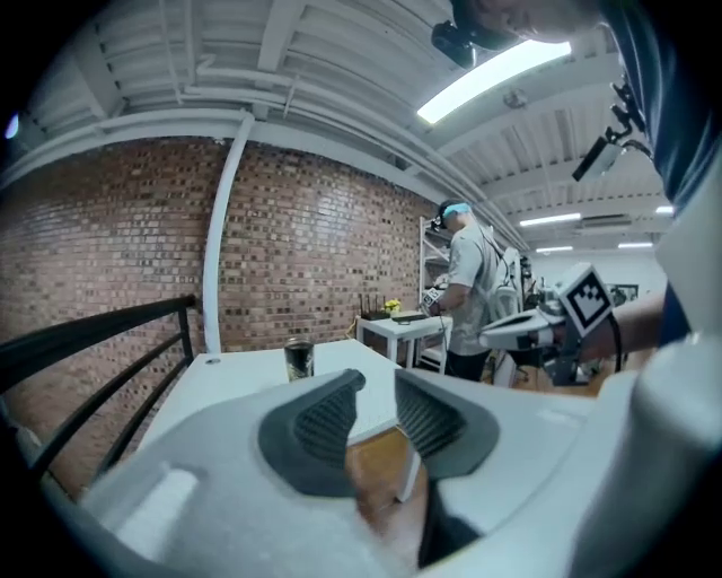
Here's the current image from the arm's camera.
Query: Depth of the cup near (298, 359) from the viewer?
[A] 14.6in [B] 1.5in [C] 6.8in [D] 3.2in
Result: [A] 14.6in
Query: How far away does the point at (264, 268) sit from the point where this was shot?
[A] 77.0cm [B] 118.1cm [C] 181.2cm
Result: [B] 118.1cm
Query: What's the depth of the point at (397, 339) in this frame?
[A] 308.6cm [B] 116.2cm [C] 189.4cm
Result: [B] 116.2cm
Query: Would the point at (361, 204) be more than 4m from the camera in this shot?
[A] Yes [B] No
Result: [B] No
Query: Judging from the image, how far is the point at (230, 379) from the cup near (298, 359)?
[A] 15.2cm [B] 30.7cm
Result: [B] 30.7cm
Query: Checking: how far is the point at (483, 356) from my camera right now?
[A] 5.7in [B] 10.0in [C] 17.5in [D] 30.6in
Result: [D] 30.6in
